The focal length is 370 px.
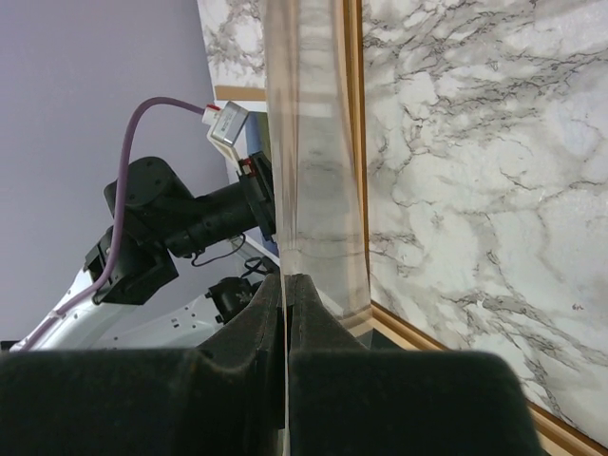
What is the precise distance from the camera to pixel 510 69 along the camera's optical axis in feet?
0.850

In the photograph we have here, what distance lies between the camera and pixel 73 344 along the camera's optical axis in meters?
0.429

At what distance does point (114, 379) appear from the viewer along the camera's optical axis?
0.032m

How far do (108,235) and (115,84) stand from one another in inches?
17.19

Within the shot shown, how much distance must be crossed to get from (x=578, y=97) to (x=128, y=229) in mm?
385

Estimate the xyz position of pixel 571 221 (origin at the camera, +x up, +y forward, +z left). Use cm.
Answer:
(0.6, 25.4, -18.3)

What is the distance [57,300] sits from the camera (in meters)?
0.747

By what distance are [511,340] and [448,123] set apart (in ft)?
0.643

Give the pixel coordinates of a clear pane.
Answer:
(318,162)

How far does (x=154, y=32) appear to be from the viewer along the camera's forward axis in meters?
0.716

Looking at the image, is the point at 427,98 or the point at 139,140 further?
the point at 139,140

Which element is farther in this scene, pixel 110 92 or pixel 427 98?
pixel 110 92

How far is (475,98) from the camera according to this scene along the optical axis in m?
0.288

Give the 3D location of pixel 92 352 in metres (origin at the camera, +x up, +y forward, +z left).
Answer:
(-0.011, 0.034, 0.019)

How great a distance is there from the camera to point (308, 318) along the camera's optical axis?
0.306 feet

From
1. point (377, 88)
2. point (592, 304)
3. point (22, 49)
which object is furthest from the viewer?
point (22, 49)

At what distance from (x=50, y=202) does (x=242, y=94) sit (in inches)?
16.58

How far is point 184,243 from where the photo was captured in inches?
15.92
